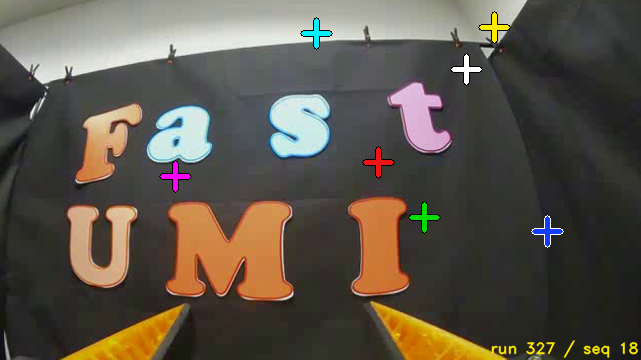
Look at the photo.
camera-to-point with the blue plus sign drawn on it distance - 81.9 cm
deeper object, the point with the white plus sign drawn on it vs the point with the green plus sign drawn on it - the point with the white plus sign drawn on it
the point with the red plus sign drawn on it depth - 93.6 cm
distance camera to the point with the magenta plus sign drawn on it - 92.6 cm
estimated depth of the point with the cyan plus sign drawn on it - 170.2 cm
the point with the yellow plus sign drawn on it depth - 162.2 cm
